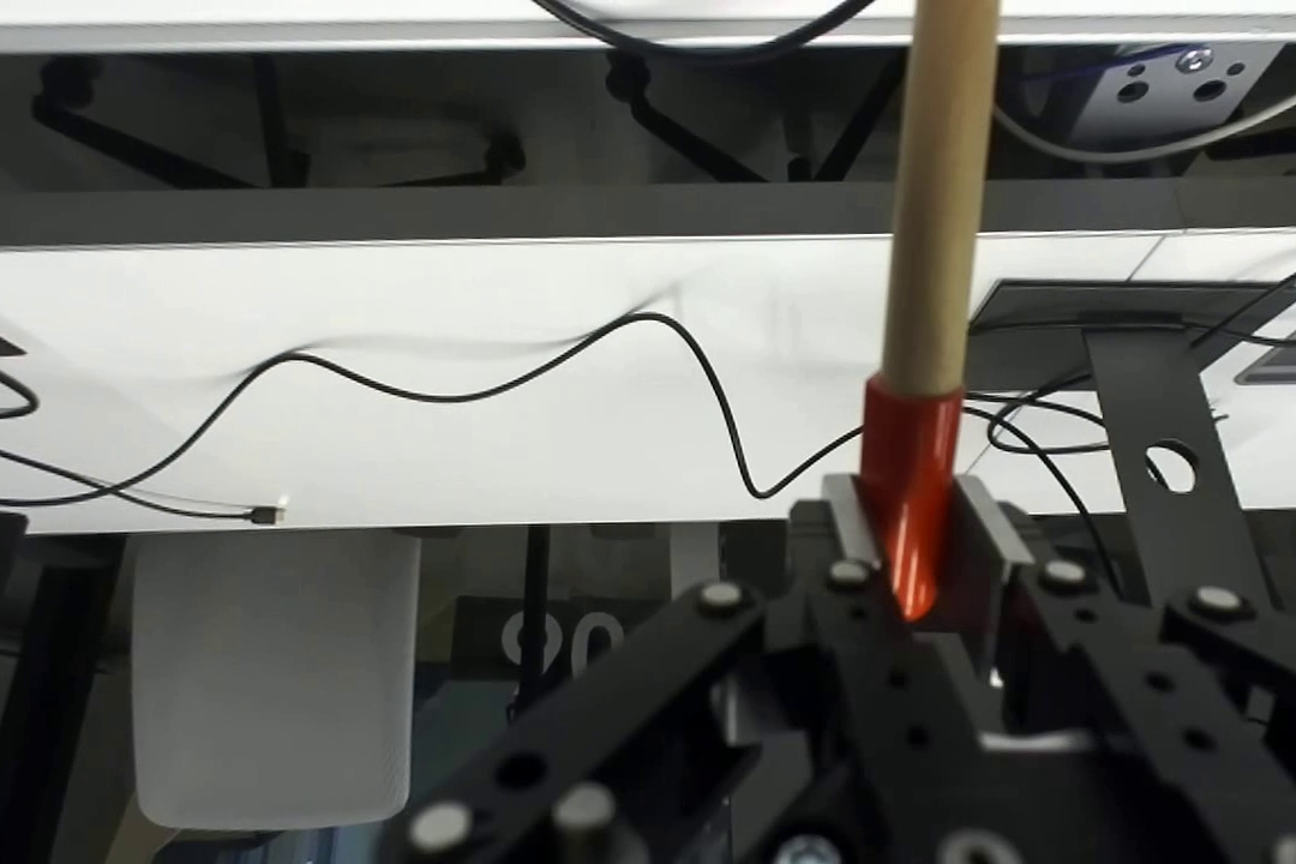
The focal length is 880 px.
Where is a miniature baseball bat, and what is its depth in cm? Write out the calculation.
Pixel: (940, 203)
Edge pixels: (886, 303), (968, 312)
Size in pixels = √((968 − 886)² + (312 − 303)²) = 82 px
True size ≈ 1.4 cm
Distance from the camera = focal length × true size / size in pixels = 880 × 1.4 / 82 = 15.0 cm
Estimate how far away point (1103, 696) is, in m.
0.099
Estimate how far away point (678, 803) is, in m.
0.108
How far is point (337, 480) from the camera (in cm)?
100.0
